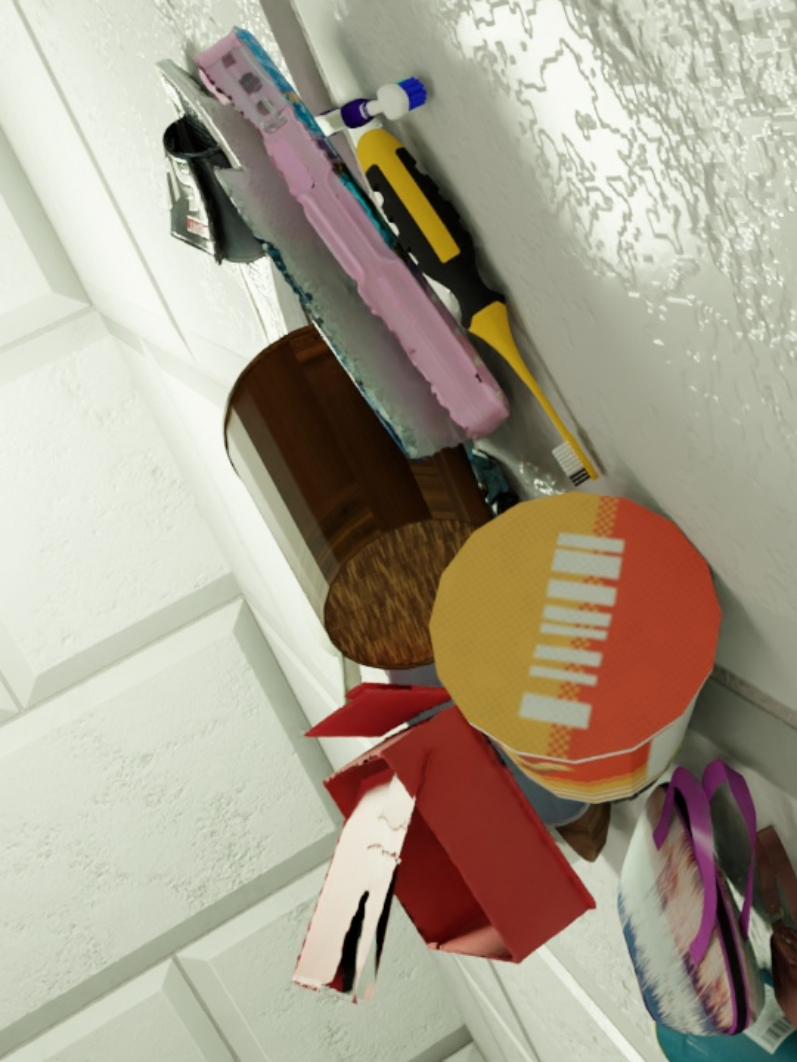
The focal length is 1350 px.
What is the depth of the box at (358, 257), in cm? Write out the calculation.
Opposite edges: (215, 43), (498, 428)
Actual size ~ 24.3 cm
Size in pixels = sqrt((498 - 215)**2 + (428 - 43)**2) = 478 px
Distance = focal length * actual size / size in pixels = 1350 * 24.3 / 478 = 68.6 cm
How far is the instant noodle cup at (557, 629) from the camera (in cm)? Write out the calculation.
Opposite edges: (574, 492), (574, 801)
Actual size ~ 14.5 cm
Size in pixels = 801 - 492 = 309 px
Distance = focal length * actual size / size in pixels = 1350 * 14.5 / 309 = 63.3 cm
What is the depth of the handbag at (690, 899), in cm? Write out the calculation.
Opposite edges: (686, 768), (692, 1035)
Actual size ~ 13.9 cm
Size in pixels = sqrt((692 - 686)**2 + (1035 - 768)**2) = 267 px
Distance = focal length * actual size / size in pixels = 1350 * 13.9 / 267 = 70.3 cm
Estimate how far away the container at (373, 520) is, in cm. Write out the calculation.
Opposite edges: (260, 353), (432, 662)
Actual size ~ 19.4 cm
Size in pixels = sqrt((432 - 260)**2 + (662 - 353)**2) = 354 px
Distance = focal length * actual size / size in pixels = 1350 * 19.4 / 354 = 74.0 cm
